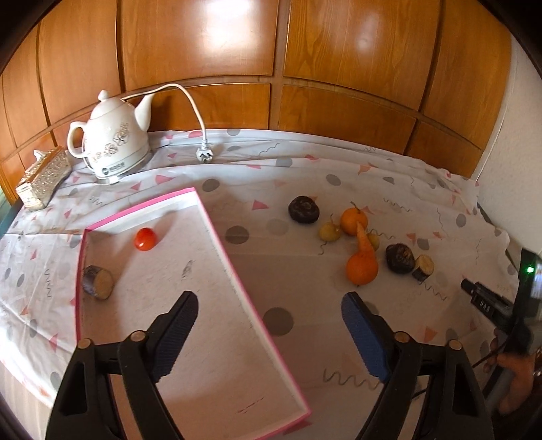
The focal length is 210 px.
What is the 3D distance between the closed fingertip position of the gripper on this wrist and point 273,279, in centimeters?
9.3

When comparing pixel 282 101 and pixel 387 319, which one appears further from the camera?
pixel 282 101

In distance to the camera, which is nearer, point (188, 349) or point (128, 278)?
point (188, 349)

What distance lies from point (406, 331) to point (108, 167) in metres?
0.554

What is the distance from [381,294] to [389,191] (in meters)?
0.240

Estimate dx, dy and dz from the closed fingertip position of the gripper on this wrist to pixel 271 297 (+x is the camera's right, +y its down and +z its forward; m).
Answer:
(0.003, 0.028, 0.078)

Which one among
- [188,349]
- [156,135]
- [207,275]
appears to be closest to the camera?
[188,349]

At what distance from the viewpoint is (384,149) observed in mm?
461

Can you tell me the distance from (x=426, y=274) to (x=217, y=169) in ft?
1.178

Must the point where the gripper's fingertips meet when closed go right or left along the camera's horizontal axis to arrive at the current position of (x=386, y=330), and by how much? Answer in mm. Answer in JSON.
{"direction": "right", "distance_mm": 50}

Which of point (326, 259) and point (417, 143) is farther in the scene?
point (417, 143)

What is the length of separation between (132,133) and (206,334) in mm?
383

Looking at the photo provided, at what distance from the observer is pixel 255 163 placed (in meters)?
0.346

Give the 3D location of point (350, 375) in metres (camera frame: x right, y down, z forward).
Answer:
(0.077, 0.132, 0.155)

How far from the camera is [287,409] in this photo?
13.1 centimetres

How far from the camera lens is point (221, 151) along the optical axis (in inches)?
16.07

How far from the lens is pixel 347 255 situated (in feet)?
0.836

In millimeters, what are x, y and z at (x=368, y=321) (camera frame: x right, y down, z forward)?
(44, 38, 80)

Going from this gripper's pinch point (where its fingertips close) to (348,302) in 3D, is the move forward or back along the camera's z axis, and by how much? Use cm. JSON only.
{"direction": "back", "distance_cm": 2.7}

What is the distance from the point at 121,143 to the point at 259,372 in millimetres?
427

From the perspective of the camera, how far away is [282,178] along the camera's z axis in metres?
0.347

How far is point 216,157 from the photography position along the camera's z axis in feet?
1.267

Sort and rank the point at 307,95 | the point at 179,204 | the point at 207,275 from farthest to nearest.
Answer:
the point at 307,95 → the point at 179,204 → the point at 207,275

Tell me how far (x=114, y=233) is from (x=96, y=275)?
3.84 inches

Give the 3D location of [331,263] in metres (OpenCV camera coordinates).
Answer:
(0.076, 0.034, 0.243)

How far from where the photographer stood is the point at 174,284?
0.667 feet

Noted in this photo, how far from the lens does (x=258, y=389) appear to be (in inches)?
5.61
